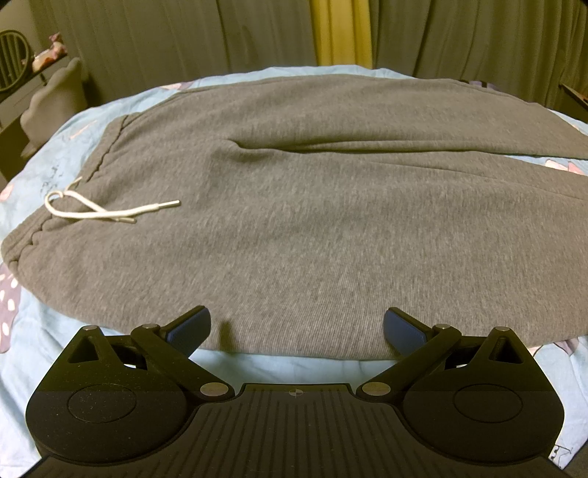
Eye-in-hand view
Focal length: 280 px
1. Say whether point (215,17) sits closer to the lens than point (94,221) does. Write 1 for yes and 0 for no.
0
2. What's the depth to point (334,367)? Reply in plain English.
From the viewpoint of this photo, point (334,367) is 5.6 inches away.
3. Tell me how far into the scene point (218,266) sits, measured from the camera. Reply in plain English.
In this image, the depth of point (218,266) is roughly 7.3 inches.
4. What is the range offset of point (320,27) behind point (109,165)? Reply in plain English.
The distance from the camera to point (320,27) exceeds that to point (109,165) by 20.6 inches.
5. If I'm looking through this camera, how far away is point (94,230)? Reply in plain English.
The distance between the lens and point (94,230) is 8.2 inches.
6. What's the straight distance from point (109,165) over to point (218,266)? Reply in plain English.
The actual distance between point (109,165) and point (218,266) is close to 8.3 inches.
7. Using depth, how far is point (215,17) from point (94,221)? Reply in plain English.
The 3D distance between point (215,17) and point (94,221) comes to 42.5 inches.
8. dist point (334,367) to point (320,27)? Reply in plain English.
Point (334,367) and point (320,27) sit about 43.3 inches from each other.
